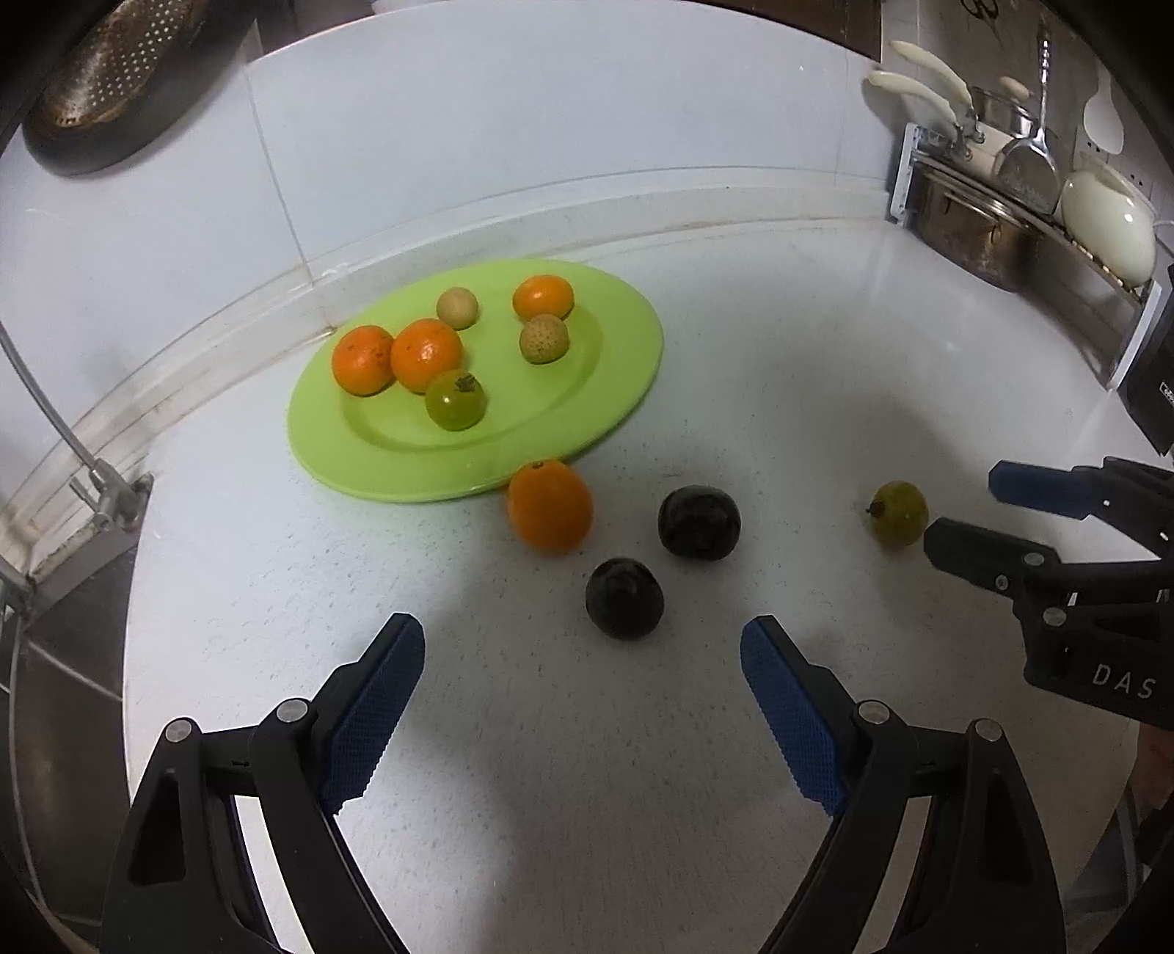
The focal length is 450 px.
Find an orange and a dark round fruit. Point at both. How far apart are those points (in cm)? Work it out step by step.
Orange: pixel (551, 505), depth ≈ 15.4 cm
Dark round fruit: pixel (624, 596), depth ≈ 13.8 cm
Gap in the image plane ≈ 3.7 cm
Depth gap = 15.4 - 13.8 = 1.6 cm
Straight-line distance = √(gap in the image plane² + depth gap²) = √(3.7² + 1.6²) = 4.0 cm
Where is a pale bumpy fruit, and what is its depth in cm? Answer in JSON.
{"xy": [544, 340], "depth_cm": 22.3}
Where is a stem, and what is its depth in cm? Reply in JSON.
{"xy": [465, 381], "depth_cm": 19.8}
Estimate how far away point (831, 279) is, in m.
0.306
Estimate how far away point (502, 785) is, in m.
0.122
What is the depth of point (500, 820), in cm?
11.5
